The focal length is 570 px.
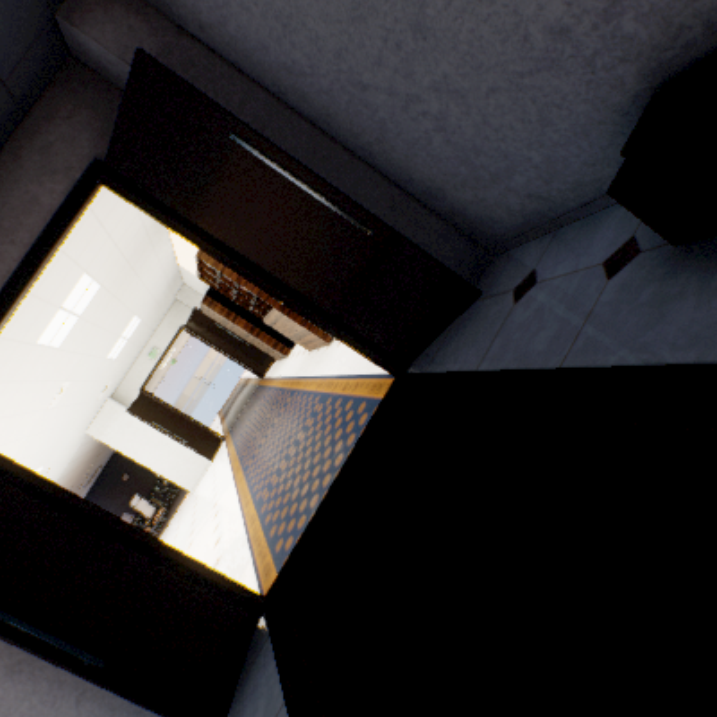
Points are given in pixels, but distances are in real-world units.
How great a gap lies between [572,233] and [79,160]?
305 centimetres

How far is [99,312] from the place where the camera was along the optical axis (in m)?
8.23

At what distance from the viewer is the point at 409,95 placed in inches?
115

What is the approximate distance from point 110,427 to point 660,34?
14.2 metres

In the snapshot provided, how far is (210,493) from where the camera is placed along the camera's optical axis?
421 inches

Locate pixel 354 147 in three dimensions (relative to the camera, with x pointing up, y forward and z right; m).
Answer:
(1.33, 3.68, -0.04)

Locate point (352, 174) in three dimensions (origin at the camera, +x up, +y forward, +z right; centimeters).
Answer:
(117, 373, -5)

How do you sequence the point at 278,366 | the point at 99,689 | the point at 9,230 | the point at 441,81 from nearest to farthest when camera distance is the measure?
the point at 441,81, the point at 99,689, the point at 9,230, the point at 278,366

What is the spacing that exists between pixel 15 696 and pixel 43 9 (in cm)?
386

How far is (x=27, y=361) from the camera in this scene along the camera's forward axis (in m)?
6.46

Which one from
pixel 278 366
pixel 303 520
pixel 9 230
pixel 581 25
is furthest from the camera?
pixel 278 366

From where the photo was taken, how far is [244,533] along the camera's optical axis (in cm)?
589

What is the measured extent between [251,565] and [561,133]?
4021mm

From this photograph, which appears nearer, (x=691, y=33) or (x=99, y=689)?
(x=691, y=33)

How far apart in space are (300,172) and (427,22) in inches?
48.2

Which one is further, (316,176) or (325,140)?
(325,140)

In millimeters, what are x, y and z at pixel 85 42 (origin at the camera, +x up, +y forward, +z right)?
(1874, 3413, -1632)

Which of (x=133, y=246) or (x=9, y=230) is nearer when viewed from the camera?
(x=9, y=230)

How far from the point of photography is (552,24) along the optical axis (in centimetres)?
213

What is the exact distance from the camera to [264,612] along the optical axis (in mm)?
3805

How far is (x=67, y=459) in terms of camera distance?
44.5ft

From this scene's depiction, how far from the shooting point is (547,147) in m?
2.72

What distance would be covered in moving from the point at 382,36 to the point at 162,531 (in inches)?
620
